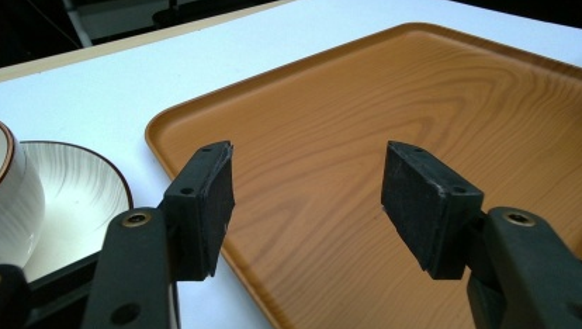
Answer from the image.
Query: Please tell me the depth of the surface at (148, 194) as seen from the camera.
Result: 202 millimetres
Query: Estimate, in the real 3D scene, the distance from the surface at (347, 260) to the surface at (69, 18).
Result: 1705 millimetres
Query: In this picture, how far from the camera is the surface at (69, 18)?
Result: 1340 millimetres
Query: Does the surface at (363, 55) or the surface at (534, 220) sit farther from the camera?
Result: the surface at (363, 55)
Query: In three-dimensional space, how far apart are the surface at (54, 120) and the surface at (534, 220)?
Result: 335 millimetres
Query: I'm trying to tell which is farther from the camera, the surface at (54, 120) or the surface at (34, 213).
Result: the surface at (54, 120)
Query: Guess how far the surface at (347, 260) is from the lens.
Result: 165 millimetres
